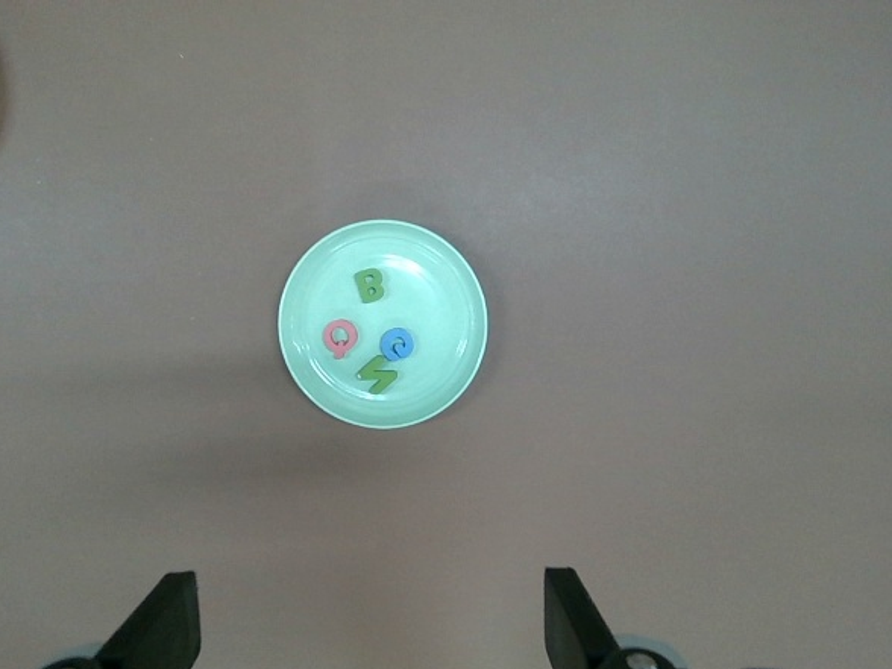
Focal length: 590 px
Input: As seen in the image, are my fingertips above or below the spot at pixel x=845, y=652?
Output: In the image, the fingertips are above the spot at pixel x=845, y=652.
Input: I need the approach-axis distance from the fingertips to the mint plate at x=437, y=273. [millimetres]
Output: Roughly 418 mm.
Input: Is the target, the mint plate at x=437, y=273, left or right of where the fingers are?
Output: Pretty sure it's right.
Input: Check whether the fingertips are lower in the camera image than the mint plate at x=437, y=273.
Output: Yes.
